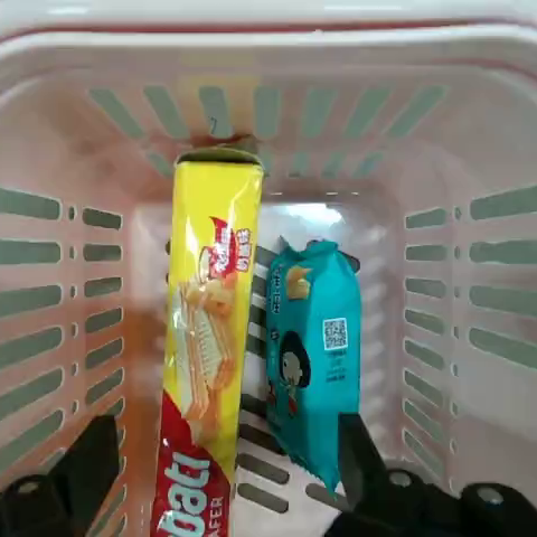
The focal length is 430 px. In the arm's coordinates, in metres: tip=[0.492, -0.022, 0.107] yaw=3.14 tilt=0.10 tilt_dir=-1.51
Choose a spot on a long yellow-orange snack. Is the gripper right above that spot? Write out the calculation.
Long yellow-orange snack: at (214, 326)
Going straight down, the gripper lands at: (232, 415)
Offset right in the image ≈ -0.006 m
Offset up in the image ≈ 0.035 m
Image right, in the arm's axes = (cos(yaw), sin(yaw)) = (cos(3.14), sin(3.14)) = (-1.000, 0.002)
Image up, in the arm's axes = (-sin(yaw), cos(yaw)) = (-0.002, -1.000)
Move = offset right × image right + offset up × image up = -0.006 × (-1.000, 0.002) + 0.035 × (-0.002, -1.000) = (0.006, -0.035) m
Goal = tip + move = (0.492, -0.022) + (0.006, -0.035) = (0.498, -0.057) m
Length of the move = √(0.006² + (-0.035)²) = 0.036 m
Lined up (within 0.02 m)? 0.036 ≥ 0.02, so no
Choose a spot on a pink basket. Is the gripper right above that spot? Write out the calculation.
Pink basket: at (229, 28)
Going straight down, the gripper lands at: (232, 415)
Offset right in the image ≈ 0.004 m
Offset up in the image ≈ 0.113 m
Image right, in the arm's axes = (cos(yaw), sin(yaw)) = (cos(3.14), sin(3.14)) = (-1.000, 0.002)
Image up, in the arm's axes = (-sin(yaw), cos(yaw)) = (-0.002, -1.000)
Move = offset right × image right + offset up × image up = 0.004 × (-1.000, 0.002) + 0.113 × (-0.002, -1.000) = (-0.004, -0.113) m
Goal = tip + move = (0.492, -0.022) + (-0.004, -0.113) = (0.488, -0.135) m
Length of the move = √((-0.004)² + (-0.113)²) = 0.113 m
Lined up (within 0.02 m)? 0.113 ≥ 0.02, so no
